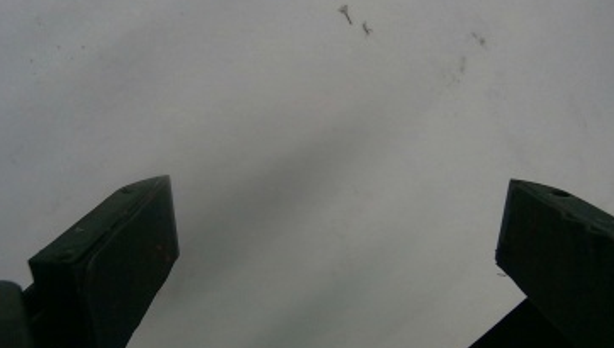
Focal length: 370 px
The depth of the point at (460,146) exceeds that of the mat @ (279,92) by 1.1in.
The depth of the point at (565,155) exceeds that of the point at (316,228) by 1.2in.
The depth of the point at (450,146) exceeds that of the point at (319,75) by 0.9in.
A straight line from the mat @ (279,92) to the point at (450,146) would be 3.5in long.
The point at (172,275) appears at a camera distance of 6.0in.
The direct distance between the point at (365,219) and the point at (172,275) works out to 3.5in.
From the point at (316,228) to the point at (460,146) it is 3.2in.
